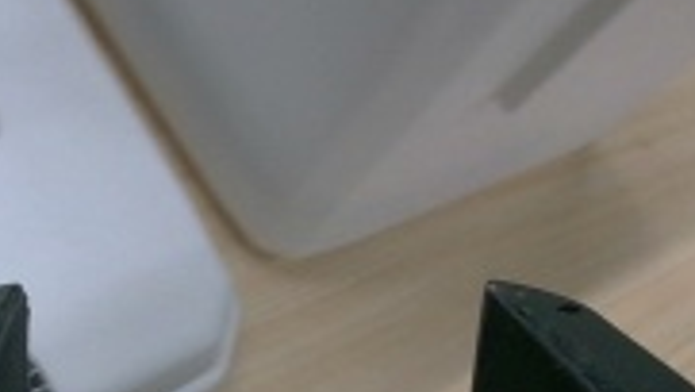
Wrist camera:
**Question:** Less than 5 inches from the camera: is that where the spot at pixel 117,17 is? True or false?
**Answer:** False.

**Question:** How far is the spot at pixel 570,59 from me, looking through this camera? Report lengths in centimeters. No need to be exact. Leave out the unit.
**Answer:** 20

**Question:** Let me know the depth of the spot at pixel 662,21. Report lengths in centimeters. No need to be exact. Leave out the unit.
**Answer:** 21

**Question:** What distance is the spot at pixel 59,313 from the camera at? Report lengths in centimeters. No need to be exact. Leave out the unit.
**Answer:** 17

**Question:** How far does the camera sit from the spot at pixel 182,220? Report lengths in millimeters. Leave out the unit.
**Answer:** 196

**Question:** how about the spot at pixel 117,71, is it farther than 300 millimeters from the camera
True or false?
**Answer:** False.

